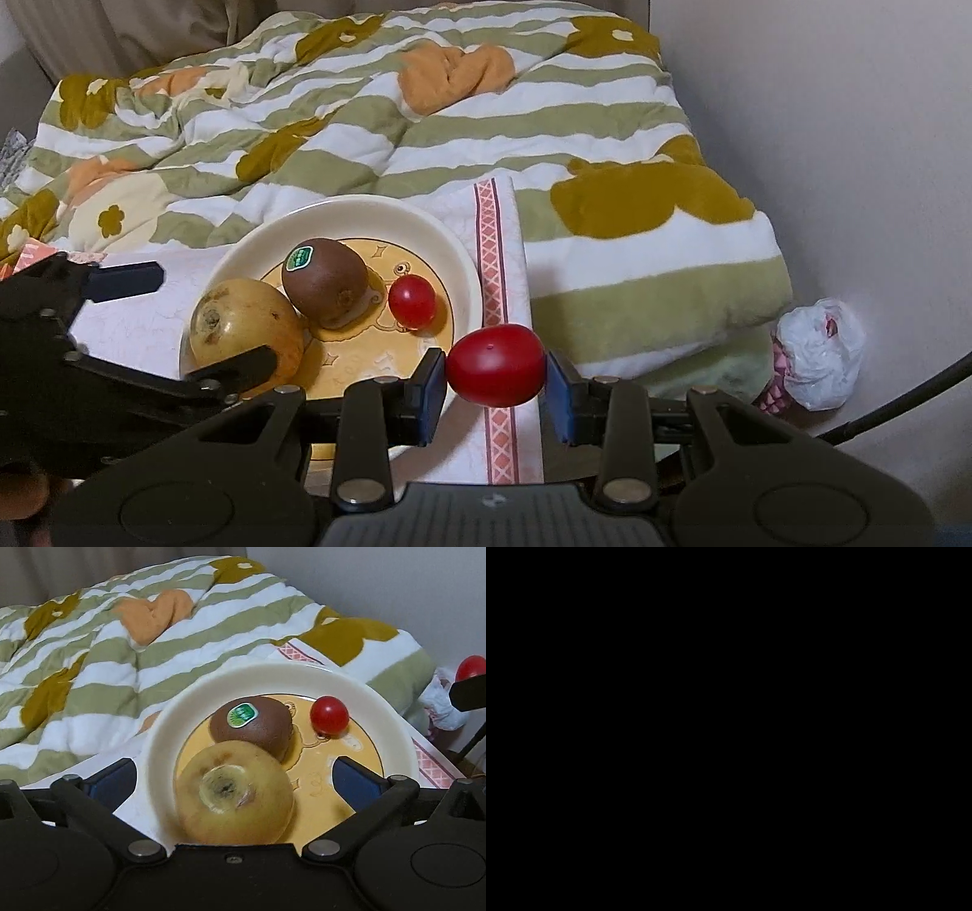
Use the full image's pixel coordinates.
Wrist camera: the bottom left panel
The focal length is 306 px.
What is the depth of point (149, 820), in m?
0.172
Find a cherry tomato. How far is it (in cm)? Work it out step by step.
Pixel: (329, 716)
Edges: (324, 736), (334, 697)
Size in pixels = √((334 − 324)² + (736 − 697)²) = 40 px
True size ≈ 3.3 cm
Depth = focal length × true size ÷ size in pixels = 306 × 3.3 ÷ 40 = 25.2 cm
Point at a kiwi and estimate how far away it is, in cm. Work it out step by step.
Pixel: (253, 729)
Edges: (215, 712), (292, 734)
Size in pixels = √((292 − 215)² + (734 − 712)²) = 80 px
True size ≈ 6.0 cm
Depth = focal length × true size ÷ size in pixels = 306 × 6.0 ÷ 80 = 22.9 cm
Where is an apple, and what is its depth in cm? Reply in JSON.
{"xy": [234, 792], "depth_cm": 15.5}
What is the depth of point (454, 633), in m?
0.579
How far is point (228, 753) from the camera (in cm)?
17.0
